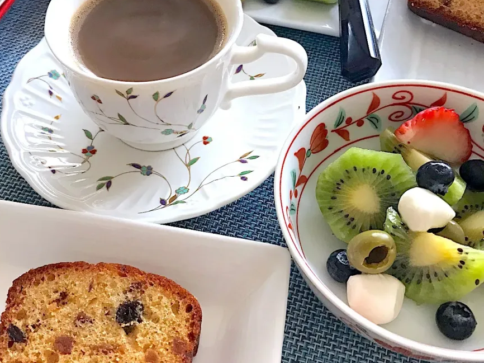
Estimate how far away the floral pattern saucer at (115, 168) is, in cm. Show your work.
Opposite edges: (2, 97), (303, 116)
Actual size ≈ 15.2 cm
Size in pixels = sqrt((303 - 2)^2 + (116 - 97)^2) = 302 px
Focal length ≈ 600 px
Depth = focal length * actual size / size in pixels = 600 * 15.2 / 302 = 30.2 cm
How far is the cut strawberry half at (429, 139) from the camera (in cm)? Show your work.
Opposite edges: (401, 125), (469, 158)
Actual size ≈ 3.4 cm
Size in pixels = sqrt((469 - 401)^2 + (158 - 125)^2) = 76 px
Depth = focal length * actual size / size in pixels = 600 * 3.4 / 76 = 26.8 cm
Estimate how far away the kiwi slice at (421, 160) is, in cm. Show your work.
Opposite edges: (382, 132), (462, 196)
Actual size ≈ 4.6 cm
Size in pixels = sqrt((462 - 382)^2 + (196 - 132)^2) = 102 px
Depth = focal length * actual size / size in pixels = 600 * 4.6 / 102 = 27.1 cm
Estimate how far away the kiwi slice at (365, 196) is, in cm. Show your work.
Opposite edges: (325, 221), (403, 160)
Actual size ≈ 4.3 cm
Size in pixels = sqrt((403 - 325)^2 + (221 - 160)^2) = 99 px
Depth = focal length * actual size / size in pixels = 600 * 4.3 / 99 = 26.1 cm
